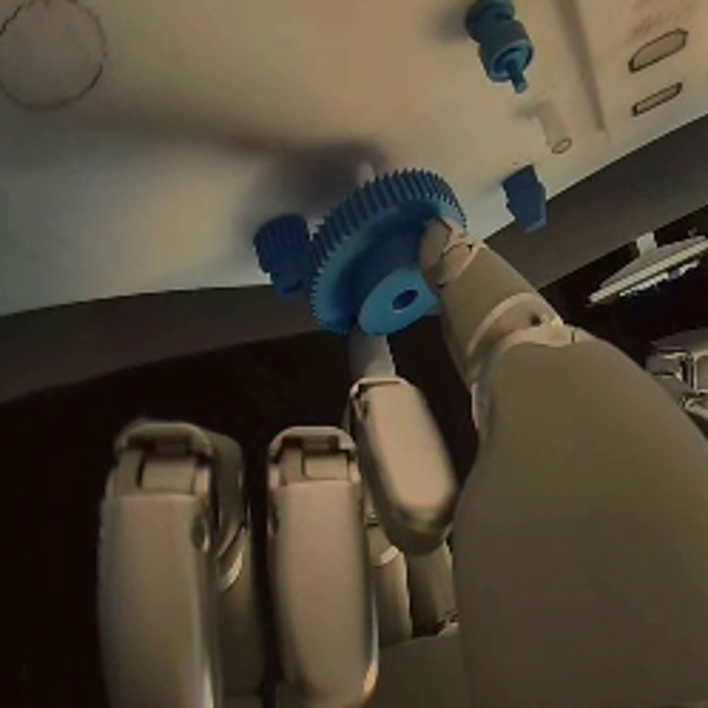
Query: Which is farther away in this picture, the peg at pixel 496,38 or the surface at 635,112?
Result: surface at 635,112
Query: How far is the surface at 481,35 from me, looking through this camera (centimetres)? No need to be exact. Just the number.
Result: 8
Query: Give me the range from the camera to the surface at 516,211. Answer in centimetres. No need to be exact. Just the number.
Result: 18
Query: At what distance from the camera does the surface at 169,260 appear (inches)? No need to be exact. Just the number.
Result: 5
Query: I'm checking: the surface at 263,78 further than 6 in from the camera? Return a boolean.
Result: false
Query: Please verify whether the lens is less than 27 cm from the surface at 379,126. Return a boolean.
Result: true
